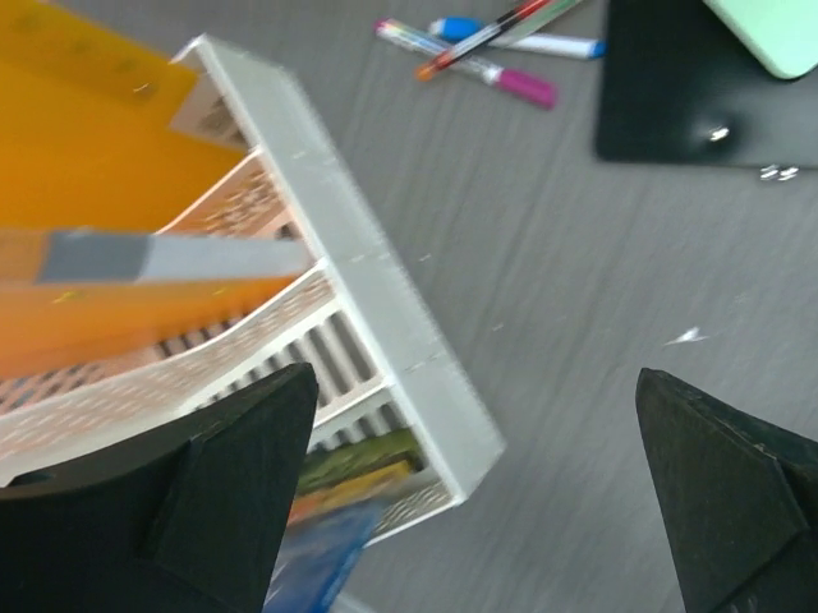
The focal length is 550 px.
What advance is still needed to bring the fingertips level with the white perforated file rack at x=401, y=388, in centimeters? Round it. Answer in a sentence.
The white perforated file rack at x=401, y=388 lies ahead of the gripper tips, along the gripper axis, by 9 centimeters.
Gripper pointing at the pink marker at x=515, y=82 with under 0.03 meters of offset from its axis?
no
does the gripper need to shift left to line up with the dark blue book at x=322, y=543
yes
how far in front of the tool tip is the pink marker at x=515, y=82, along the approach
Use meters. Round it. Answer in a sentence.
Moving straight along its axis, the tool tip reaches the level of the pink marker at x=515, y=82 after 0.26 meters.
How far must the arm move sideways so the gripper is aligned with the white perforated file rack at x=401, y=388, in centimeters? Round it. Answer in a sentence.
The left/right displacement of the white perforated file rack at x=401, y=388 relative to the tool tip is 4 centimeters left.
